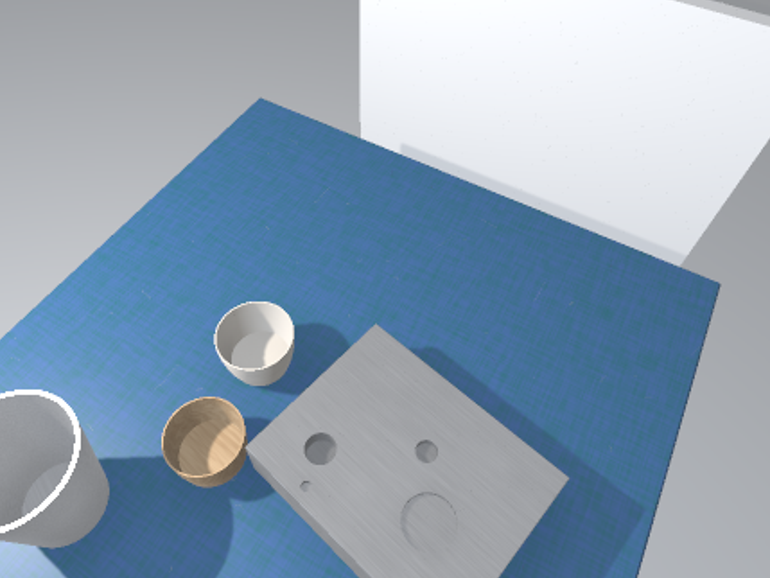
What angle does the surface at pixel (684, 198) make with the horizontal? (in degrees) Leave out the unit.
90
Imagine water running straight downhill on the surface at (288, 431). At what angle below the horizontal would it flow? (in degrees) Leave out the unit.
0
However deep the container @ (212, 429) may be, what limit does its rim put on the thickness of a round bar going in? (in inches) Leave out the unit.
2
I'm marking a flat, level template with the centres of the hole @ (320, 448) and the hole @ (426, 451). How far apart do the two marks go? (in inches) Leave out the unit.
3
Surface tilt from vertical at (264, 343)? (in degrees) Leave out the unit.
90
